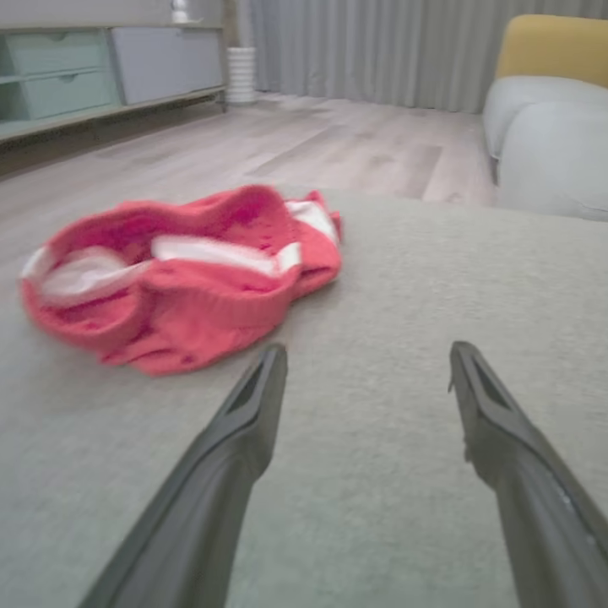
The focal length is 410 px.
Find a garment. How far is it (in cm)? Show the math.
Location: (161, 284)
Edge pixels: (23, 304), (340, 262)
Span in the image = √((340 - 23)² + (304 - 262)²) = 320 px
True span ≈ 15.9 cm
Depth = focal length × true span / span in the image = 410 × 15.9 / 320 = 20.4 cm
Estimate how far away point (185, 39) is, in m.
2.170
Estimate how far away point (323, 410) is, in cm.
18.5
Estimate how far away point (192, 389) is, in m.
0.195
